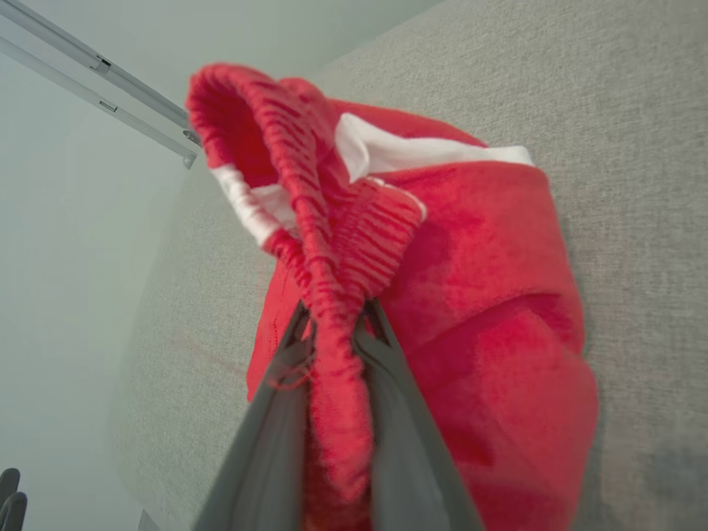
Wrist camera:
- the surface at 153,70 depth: 82 cm.
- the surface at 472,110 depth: 23 cm.
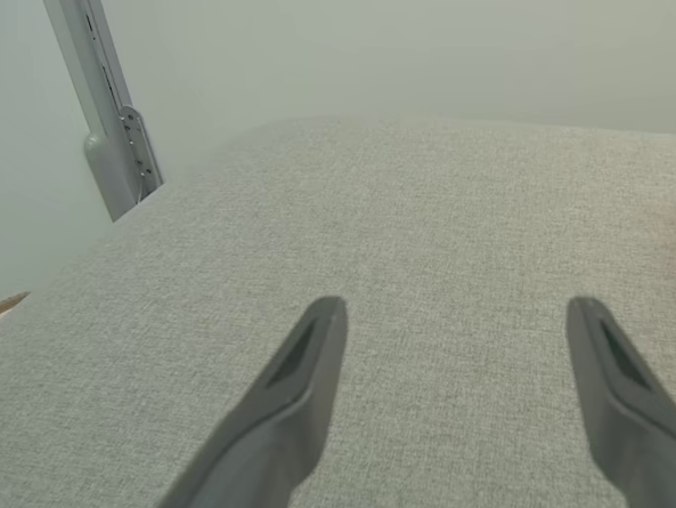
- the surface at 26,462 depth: 24 cm.
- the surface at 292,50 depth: 83 cm.
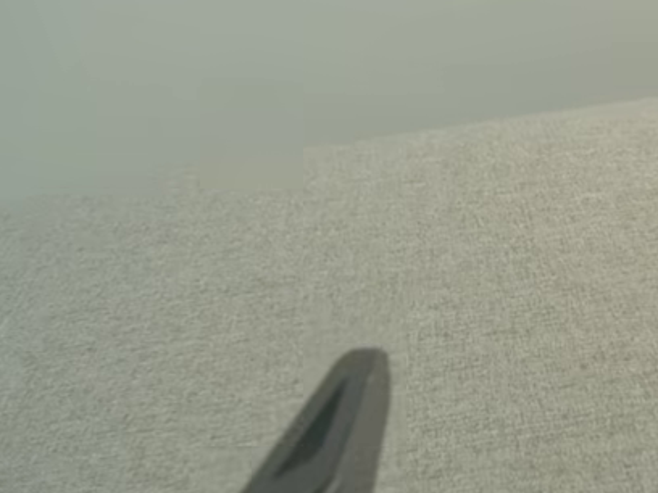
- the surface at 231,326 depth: 28 cm.
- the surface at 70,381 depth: 28 cm.
